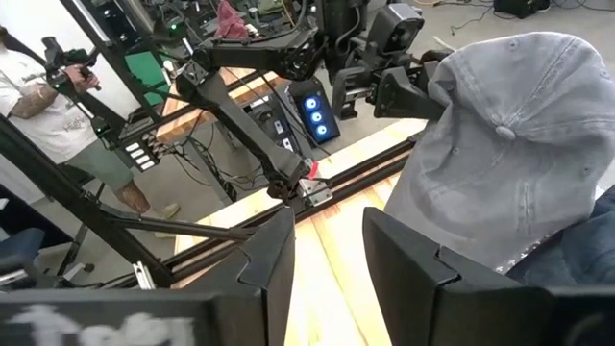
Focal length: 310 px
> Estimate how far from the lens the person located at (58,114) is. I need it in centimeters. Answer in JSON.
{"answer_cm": 171.7}
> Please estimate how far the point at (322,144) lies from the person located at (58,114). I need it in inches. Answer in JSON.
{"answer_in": 67.9}
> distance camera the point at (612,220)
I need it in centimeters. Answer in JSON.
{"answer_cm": 22.9}
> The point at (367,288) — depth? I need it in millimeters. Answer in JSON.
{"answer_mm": 560}
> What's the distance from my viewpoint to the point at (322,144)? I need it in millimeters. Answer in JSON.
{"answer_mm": 2535}
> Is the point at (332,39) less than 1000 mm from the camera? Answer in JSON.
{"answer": true}
